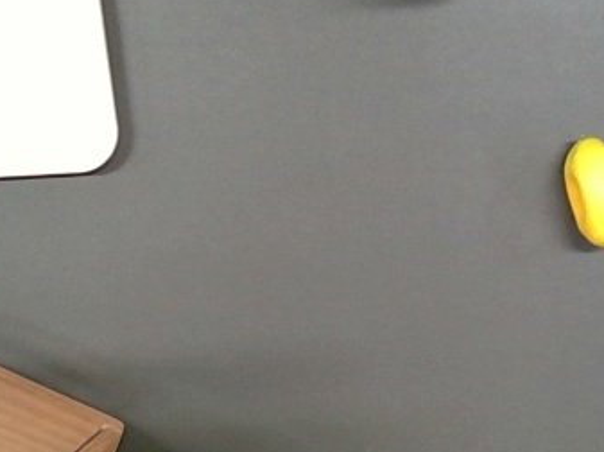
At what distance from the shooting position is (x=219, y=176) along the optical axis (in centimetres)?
58.3

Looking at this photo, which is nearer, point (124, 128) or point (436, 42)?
point (436, 42)

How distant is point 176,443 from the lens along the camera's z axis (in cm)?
62.2

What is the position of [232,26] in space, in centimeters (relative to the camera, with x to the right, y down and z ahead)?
(-5.2, -15.4, 56.4)

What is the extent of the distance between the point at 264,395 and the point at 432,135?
26.5cm

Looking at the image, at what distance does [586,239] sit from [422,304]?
0.146 meters

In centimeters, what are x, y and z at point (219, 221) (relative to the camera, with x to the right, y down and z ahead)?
(-6.7, -0.2, 58.8)

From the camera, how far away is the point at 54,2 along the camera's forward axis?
0.580m

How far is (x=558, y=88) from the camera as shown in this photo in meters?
0.536

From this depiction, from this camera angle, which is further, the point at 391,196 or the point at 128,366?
the point at 128,366

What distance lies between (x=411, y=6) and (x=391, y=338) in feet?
0.878

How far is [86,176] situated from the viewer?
59.8 cm

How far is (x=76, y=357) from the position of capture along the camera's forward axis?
0.623m

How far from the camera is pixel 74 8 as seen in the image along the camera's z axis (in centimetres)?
57.9

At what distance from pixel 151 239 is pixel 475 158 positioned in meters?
0.277

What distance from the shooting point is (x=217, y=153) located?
58.0cm

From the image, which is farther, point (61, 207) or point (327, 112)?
point (61, 207)

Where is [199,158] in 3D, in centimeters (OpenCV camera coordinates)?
(-8.1, -5.3, 58.3)

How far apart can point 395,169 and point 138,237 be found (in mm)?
221

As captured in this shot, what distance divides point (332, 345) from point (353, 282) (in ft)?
0.192

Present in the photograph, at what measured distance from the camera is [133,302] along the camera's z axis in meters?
0.608
